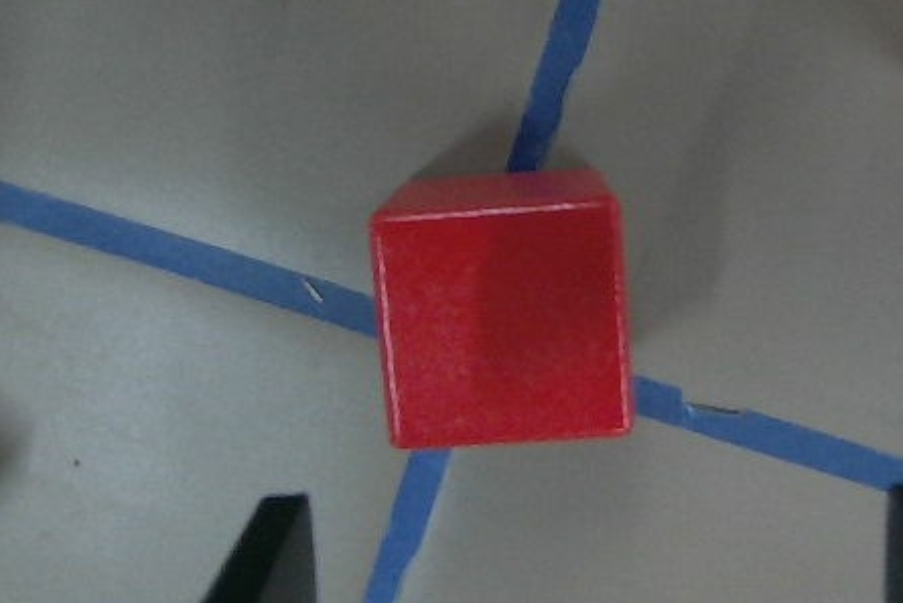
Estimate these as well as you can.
Operator: From the tips of the fingers, how far forward along the approach axis is the red block?
Robot: 2.6 cm
Operator: image from the wrist: is it up or down to get on the red block
Robot: Up
Operator: State the lateral offset of the red block with respect to the gripper tips.
Robot: Left 1.7 cm
